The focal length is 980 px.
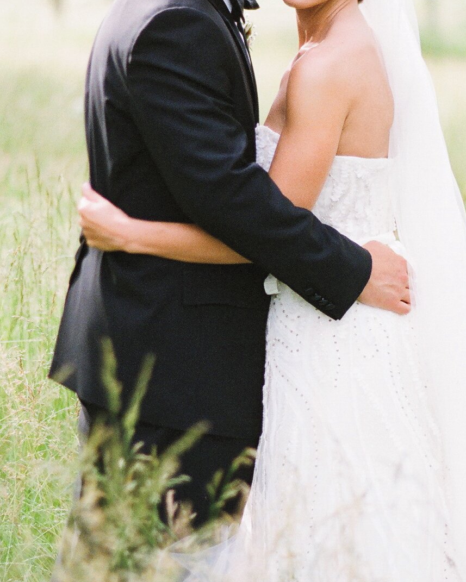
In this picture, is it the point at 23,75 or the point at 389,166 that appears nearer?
the point at 389,166

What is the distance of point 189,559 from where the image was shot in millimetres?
2520

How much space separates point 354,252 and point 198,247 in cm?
40

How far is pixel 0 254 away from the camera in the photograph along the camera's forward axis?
3.94 meters

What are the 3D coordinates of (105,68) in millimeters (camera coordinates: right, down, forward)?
(-318, -554, 2445)

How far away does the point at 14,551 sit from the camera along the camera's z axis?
9.26ft

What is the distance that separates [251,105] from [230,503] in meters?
1.09

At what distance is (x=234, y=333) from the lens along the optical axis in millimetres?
2579

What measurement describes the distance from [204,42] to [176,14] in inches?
3.6

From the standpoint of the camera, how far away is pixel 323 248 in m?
2.42

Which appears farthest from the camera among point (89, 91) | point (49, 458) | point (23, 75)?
point (23, 75)

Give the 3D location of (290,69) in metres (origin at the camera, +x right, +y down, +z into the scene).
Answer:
(0.15, -0.60, 2.65)

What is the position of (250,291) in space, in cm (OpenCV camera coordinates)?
(5, 0, 261)

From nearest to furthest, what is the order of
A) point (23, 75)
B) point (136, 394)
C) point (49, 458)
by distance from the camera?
point (136, 394), point (49, 458), point (23, 75)

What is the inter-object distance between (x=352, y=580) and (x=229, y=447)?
24.4 inches

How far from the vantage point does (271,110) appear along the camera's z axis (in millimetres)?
2718

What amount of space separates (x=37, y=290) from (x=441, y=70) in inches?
466

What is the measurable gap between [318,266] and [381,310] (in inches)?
12.4

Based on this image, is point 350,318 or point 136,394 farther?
point 350,318

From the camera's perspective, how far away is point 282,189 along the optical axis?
2505mm

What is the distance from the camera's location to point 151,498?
1.84m

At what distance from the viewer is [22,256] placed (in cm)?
359
